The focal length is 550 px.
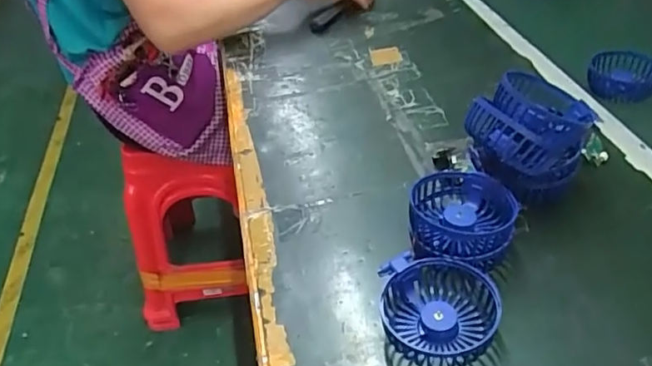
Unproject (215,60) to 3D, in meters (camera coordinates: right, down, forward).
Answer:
(-0.192, -0.214, 0.979)

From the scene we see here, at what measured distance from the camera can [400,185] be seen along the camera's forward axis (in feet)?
1.82

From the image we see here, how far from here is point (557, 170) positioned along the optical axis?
1.604 ft

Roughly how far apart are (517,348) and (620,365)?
0.234 feet

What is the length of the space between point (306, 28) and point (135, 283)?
0.80 metres

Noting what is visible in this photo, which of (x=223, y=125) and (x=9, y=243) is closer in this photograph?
(x=223, y=125)

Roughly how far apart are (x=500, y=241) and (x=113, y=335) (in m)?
1.10

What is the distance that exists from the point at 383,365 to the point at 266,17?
60.5 centimetres

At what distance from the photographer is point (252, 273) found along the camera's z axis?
498mm

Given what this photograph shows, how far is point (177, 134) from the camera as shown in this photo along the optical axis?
984 millimetres

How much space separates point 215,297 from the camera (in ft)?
4.08

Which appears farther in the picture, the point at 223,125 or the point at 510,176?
the point at 223,125

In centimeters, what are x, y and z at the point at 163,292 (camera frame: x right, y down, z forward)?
(-35.4, 23.9, 121.9)

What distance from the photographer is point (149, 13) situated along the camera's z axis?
30.95 inches

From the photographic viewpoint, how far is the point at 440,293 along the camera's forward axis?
449mm

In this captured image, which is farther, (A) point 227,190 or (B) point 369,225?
(A) point 227,190

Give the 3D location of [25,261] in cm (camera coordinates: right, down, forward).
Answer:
(-80.8, 21.2, 151.9)

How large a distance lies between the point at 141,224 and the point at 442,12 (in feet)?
2.39

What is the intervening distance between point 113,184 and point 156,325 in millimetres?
588

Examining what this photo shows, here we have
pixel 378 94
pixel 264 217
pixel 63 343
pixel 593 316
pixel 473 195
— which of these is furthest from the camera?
pixel 63 343

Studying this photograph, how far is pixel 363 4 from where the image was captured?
2.915 ft

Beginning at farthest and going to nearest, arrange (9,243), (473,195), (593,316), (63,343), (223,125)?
(9,243) > (63,343) > (223,125) > (473,195) > (593,316)

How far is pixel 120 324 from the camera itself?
1.29 m
